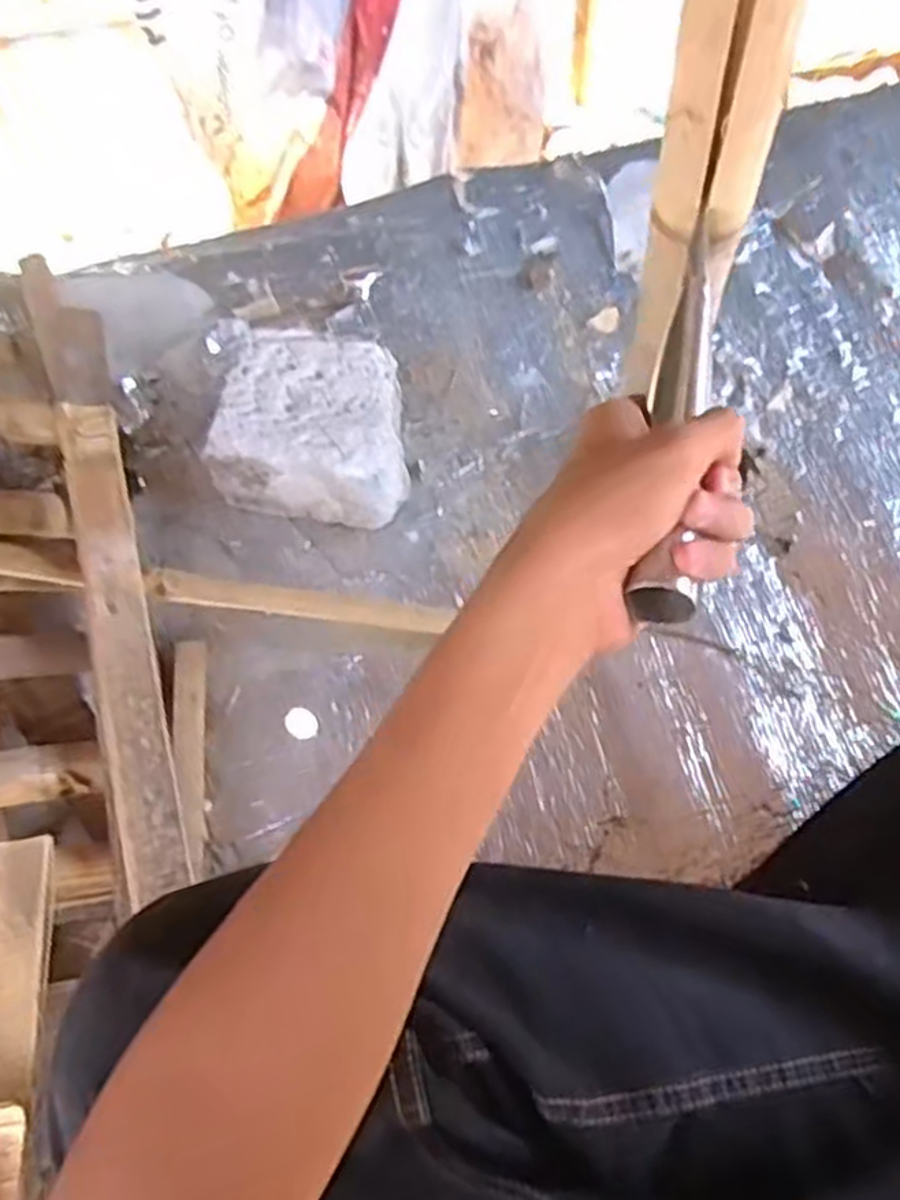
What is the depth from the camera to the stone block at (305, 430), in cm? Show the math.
Edges: (201, 450), (405, 450)
True size across the view ≈ 14.8 cm
Apparent size = 405 - 201 = 204 px
Focal length ≈ 920 px
Depth = focal length * true size / apparent size = 920 * 14.8 / 204 = 66.7 cm
